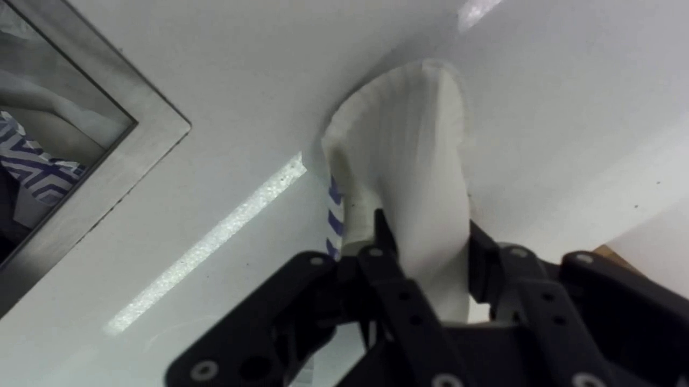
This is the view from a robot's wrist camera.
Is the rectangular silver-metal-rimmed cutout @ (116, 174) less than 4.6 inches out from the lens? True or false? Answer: false
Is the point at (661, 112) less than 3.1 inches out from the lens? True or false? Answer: false
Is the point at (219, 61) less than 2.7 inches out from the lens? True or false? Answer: false
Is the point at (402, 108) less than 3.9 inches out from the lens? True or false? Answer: false
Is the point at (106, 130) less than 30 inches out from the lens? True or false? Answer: true
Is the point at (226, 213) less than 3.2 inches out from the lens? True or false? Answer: false
